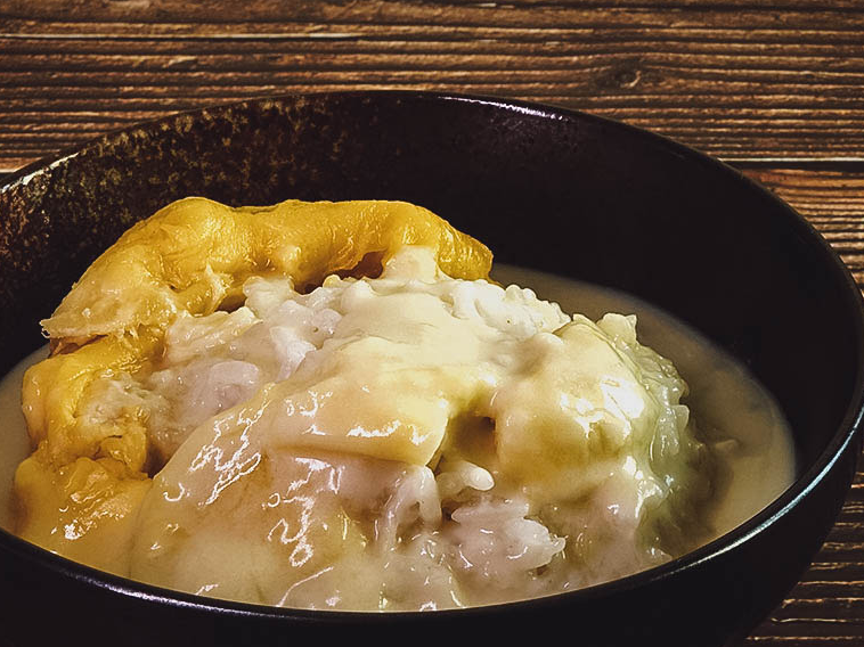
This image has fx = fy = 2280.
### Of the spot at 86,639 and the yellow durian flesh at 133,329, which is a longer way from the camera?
the yellow durian flesh at 133,329

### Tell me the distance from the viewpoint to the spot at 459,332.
about 36.2 centimetres

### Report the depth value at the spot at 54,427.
about 36.3 centimetres

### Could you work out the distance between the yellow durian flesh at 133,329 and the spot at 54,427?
about 2.6 centimetres

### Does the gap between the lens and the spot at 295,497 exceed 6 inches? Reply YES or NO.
YES

